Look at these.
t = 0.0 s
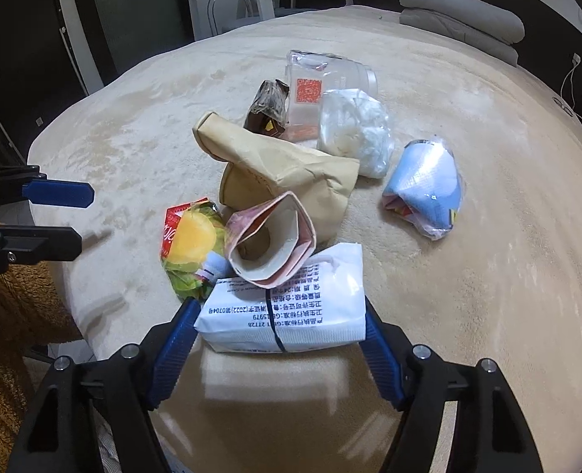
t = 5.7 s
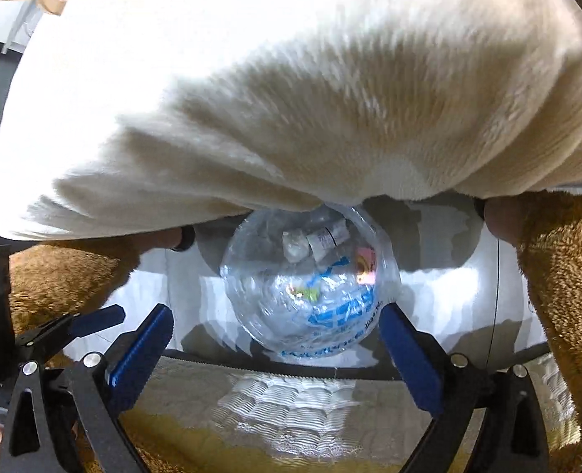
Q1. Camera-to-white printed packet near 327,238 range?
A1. Roughly 455 mm from the viewpoint.

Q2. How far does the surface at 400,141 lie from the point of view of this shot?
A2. Approximately 64 mm.

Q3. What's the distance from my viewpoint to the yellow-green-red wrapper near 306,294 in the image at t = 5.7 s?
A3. The camera is 485 mm from the yellow-green-red wrapper near 306,294 in the image at t = 5.7 s.

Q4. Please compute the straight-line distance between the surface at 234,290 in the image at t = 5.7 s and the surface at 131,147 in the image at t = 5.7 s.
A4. I get 358 mm.

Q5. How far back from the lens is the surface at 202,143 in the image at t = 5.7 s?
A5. The surface at 202,143 in the image at t = 5.7 s sits about 62 mm away.

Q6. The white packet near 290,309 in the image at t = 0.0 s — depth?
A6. It's about 101 mm away.

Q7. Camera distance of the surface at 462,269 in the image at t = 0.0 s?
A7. That's 131 mm.

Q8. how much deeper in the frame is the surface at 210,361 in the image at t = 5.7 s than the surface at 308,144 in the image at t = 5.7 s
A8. The surface at 210,361 in the image at t = 5.7 s sits 525 mm further back.

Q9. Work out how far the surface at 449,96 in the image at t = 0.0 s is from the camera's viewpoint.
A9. It's 245 mm away.

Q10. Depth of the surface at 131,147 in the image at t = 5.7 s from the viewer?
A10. 61 mm from the camera.

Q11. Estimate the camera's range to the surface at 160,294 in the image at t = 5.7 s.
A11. The surface at 160,294 in the image at t = 5.7 s sits about 657 mm away.

